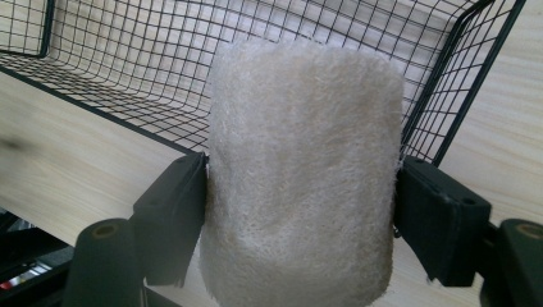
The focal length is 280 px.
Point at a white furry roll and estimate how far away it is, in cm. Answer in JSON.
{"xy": [296, 242], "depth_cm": 6.8}
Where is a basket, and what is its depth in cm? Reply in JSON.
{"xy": [114, 54], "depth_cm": 27.4}
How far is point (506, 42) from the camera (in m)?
0.19
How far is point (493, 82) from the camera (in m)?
0.20
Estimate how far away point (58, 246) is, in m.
0.53
